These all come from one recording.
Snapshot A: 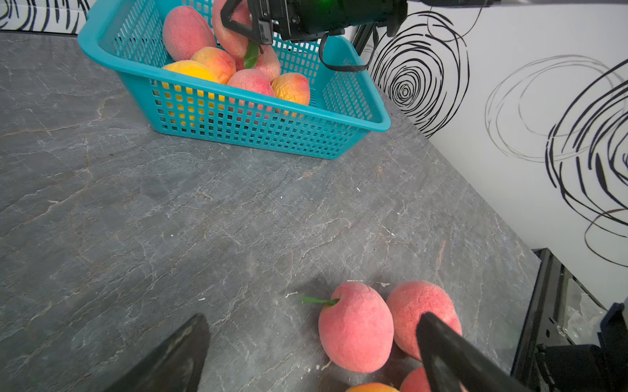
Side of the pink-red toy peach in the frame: left.
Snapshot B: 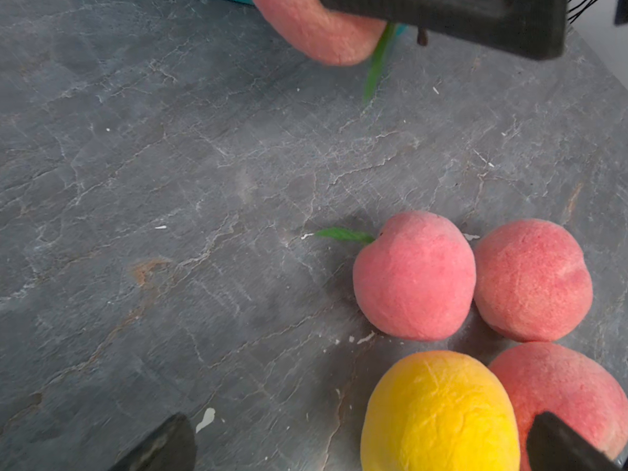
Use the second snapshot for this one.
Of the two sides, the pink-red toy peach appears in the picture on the right.
